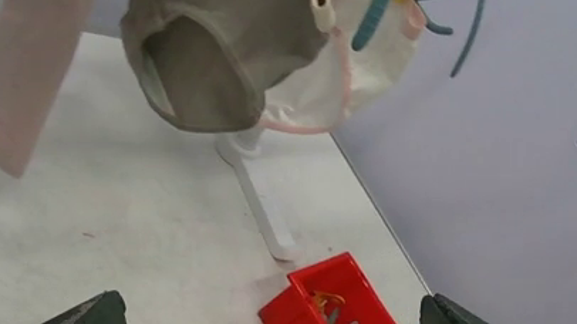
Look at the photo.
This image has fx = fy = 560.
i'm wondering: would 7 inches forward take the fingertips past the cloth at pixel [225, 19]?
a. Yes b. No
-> b. No
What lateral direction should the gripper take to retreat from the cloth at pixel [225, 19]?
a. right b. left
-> a. right
